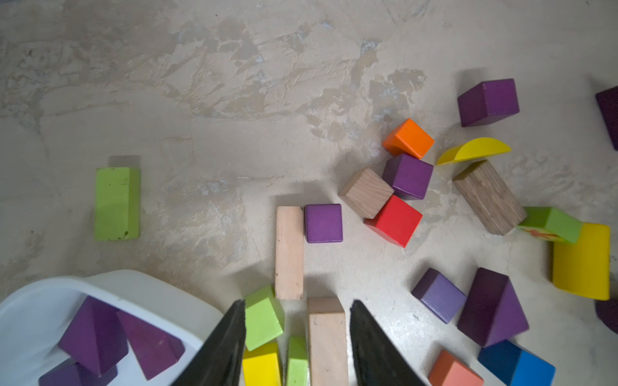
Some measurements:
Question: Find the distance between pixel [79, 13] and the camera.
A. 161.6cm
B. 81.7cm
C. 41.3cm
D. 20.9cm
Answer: D

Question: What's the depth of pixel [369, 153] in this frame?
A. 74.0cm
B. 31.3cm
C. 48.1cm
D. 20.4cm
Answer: D

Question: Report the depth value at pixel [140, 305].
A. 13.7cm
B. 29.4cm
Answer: A

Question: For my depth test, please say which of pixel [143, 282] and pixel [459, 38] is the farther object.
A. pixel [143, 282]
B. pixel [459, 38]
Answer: B

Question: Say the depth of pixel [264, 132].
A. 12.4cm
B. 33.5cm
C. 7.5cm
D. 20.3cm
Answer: D

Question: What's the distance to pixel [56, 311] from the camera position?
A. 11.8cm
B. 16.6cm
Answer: B

